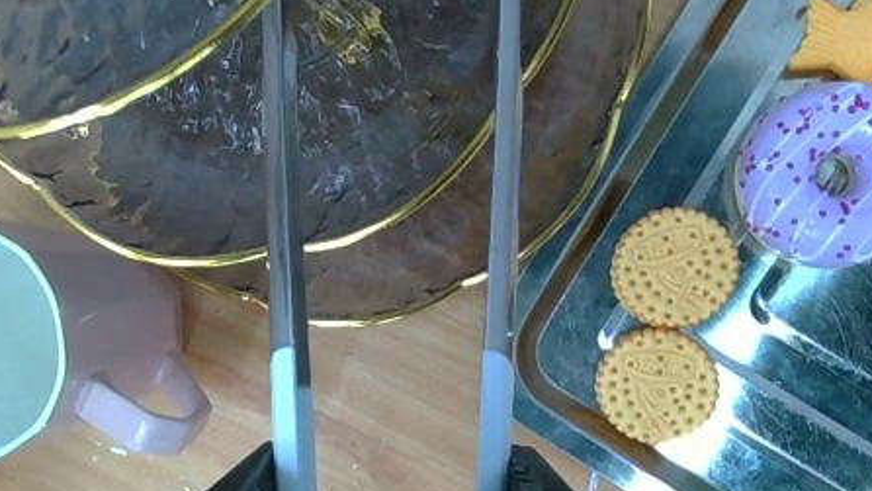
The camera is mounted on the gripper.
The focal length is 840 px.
(1) Right or left — which way should the gripper go to back away from the purple doughnut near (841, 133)?
Solution: Left
(2) Would the gripper's fingertips stop short of the purple doughnut on a forward move of 3 inches? Return a boolean.
Solution: True
